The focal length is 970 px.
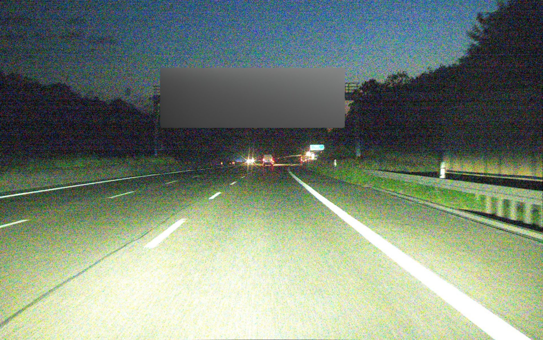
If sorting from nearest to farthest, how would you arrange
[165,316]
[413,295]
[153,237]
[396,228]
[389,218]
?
[165,316] < [413,295] < [153,237] < [396,228] < [389,218]

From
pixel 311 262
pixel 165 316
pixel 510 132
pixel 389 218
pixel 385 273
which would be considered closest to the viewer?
pixel 165 316

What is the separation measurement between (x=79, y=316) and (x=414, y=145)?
59025mm

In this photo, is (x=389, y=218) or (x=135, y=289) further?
(x=389, y=218)

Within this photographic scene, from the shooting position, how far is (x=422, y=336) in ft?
27.4

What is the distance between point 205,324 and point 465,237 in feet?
35.1

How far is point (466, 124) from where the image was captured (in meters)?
37.5

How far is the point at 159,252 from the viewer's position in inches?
595

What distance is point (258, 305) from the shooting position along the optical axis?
998cm

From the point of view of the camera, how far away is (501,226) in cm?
2146

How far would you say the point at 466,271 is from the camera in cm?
1312

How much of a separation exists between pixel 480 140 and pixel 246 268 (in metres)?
23.4

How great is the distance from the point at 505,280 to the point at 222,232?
785 centimetres

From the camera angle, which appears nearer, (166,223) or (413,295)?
(413,295)

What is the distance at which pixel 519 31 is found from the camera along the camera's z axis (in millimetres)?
45565

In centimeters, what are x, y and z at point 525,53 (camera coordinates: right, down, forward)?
(1219, -534, 4622)

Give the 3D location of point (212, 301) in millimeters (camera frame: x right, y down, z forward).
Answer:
(-606, 1405, 10214)

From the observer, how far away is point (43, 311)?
367 inches

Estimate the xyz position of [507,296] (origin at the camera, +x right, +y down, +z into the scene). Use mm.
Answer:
(2634, 1426, 10730)

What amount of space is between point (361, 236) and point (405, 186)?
22308 mm

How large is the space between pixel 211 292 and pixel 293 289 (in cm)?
98

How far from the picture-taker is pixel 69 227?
1978 cm

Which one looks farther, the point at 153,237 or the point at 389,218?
the point at 389,218
